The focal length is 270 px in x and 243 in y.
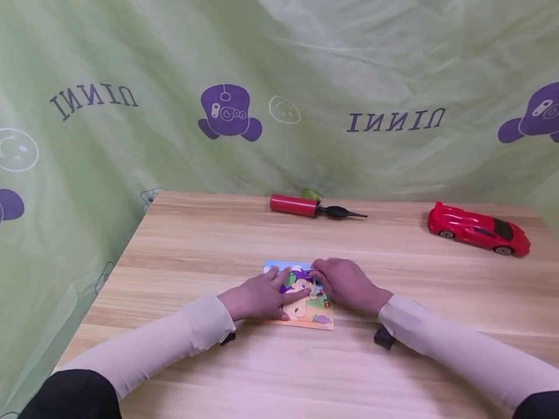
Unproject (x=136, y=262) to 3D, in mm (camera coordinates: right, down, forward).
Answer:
(-332, 137, 612)

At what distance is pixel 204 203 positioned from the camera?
2.450ft

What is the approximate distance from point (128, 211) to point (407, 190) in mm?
732

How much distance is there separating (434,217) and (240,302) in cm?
49.4

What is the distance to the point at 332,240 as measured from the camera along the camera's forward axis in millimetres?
651

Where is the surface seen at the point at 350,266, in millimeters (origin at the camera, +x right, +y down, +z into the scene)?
(127, 113, 494)

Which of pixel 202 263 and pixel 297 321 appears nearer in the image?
pixel 297 321

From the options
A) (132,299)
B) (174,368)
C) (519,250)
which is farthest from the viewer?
(519,250)

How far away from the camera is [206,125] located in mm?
572

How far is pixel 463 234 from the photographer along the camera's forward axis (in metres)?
0.62

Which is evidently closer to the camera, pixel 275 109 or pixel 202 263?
pixel 275 109

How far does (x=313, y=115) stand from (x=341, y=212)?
283 mm

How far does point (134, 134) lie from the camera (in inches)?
24.49

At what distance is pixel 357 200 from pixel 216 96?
17.84 inches

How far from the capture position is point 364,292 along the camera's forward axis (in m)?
0.47

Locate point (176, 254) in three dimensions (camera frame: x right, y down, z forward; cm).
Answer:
(-24.4, 11.7, 63.2)

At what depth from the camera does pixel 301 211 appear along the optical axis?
0.71m

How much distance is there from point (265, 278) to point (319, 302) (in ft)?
0.40

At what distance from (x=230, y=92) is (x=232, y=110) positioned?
0.04m

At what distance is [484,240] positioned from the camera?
0.61 m

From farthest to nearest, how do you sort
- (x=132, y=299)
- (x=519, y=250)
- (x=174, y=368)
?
(x=519, y=250), (x=132, y=299), (x=174, y=368)

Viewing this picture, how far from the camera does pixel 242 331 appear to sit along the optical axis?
0.50 meters

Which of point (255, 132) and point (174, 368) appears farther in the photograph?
point (255, 132)
